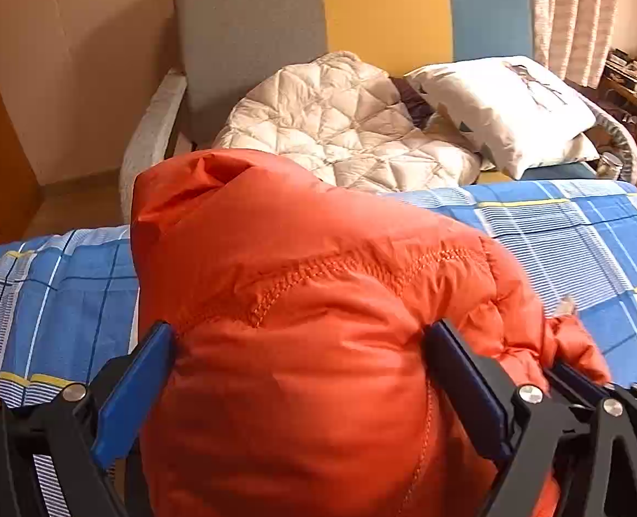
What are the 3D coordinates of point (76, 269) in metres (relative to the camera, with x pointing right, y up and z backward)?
(-0.246, -0.016, -0.279)

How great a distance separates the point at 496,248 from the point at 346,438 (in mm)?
106

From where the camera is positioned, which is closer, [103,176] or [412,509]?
[412,509]

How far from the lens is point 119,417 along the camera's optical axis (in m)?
0.07

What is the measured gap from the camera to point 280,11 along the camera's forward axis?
665mm

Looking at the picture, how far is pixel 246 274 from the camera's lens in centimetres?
10.6

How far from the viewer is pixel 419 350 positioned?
107mm

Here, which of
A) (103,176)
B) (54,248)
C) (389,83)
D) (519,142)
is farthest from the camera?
(103,176)

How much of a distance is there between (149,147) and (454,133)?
1.985ft

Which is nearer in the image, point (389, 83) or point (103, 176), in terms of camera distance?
point (389, 83)

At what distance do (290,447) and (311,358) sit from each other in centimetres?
2.6

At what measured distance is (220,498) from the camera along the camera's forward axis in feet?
0.27

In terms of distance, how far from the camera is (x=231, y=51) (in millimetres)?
703

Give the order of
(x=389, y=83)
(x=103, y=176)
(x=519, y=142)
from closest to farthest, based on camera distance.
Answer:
1. (x=519, y=142)
2. (x=389, y=83)
3. (x=103, y=176)

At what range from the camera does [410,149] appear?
2.042 feet

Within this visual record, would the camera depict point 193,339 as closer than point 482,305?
Yes

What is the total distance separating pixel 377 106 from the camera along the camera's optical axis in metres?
0.70

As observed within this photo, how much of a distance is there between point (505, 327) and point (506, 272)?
2.5 cm

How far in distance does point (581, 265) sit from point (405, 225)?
311mm

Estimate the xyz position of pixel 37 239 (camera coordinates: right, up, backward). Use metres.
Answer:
(-0.344, 0.016, -0.308)

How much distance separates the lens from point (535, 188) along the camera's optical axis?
37.6 cm

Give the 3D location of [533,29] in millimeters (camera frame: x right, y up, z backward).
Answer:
(771, 770, -783)

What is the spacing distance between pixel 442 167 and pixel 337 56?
42.9 cm
